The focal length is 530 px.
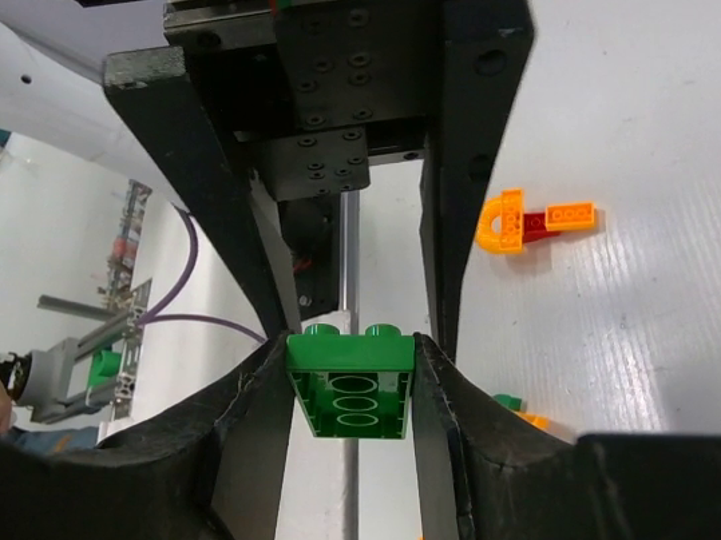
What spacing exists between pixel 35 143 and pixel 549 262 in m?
2.60

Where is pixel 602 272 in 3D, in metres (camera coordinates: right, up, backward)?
(0.161, -0.001, -0.345)

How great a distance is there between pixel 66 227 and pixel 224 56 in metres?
2.43

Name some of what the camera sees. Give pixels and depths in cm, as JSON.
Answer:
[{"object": "dark green lego", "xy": [351, 385], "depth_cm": 14.4}]

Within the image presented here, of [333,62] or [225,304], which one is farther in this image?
[225,304]

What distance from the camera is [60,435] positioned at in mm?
984

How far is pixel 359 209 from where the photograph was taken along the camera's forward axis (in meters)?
0.56

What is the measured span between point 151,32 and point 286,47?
693mm

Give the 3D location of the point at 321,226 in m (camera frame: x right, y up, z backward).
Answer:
(-0.041, 0.046, -0.561)

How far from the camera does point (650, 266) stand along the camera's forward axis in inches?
12.73

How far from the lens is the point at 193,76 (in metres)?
0.12

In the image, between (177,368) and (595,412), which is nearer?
(595,412)

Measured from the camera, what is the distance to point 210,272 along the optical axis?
77.7 cm

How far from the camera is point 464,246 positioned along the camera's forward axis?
0.16 metres

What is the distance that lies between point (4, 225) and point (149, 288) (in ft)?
5.30

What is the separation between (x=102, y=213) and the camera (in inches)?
92.37

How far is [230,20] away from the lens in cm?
12.3

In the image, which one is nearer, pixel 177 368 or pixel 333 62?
pixel 333 62
